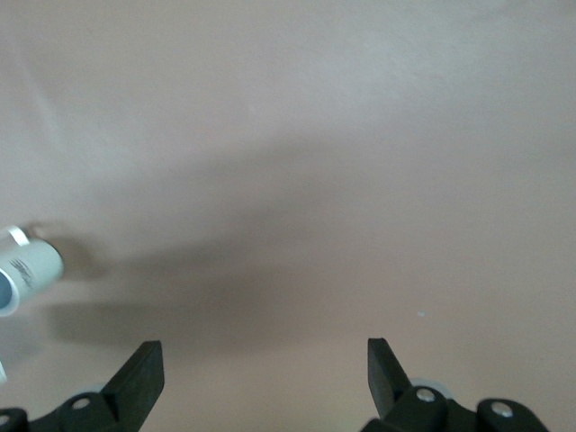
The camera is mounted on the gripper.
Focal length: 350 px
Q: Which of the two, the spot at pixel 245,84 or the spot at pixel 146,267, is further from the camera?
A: spot at pixel 146,267
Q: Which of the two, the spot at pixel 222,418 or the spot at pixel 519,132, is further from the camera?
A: spot at pixel 222,418
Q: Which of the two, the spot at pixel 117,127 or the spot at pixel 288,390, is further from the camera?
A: spot at pixel 288,390
